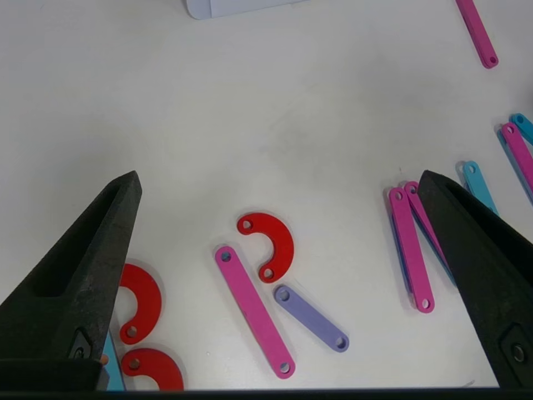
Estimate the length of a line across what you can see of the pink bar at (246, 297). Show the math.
True span ~ 13.2 cm
Opposite edges: (220, 248), (289, 376)
Span in pixels = sqrt((289 - 220)**2 + (376 - 248)**2) = 145 px
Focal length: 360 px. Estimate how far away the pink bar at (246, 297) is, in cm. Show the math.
Depth = focal length * true span / span in pixels = 360 * 13.2 / 145 = 32.8 cm
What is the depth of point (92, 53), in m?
0.36
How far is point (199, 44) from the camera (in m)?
0.39
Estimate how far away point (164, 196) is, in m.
0.34
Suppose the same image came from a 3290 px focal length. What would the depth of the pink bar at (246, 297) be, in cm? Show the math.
Depth = focal length * true span / span in pixels = 3290 * 13.2 / 145 = 299.5 cm
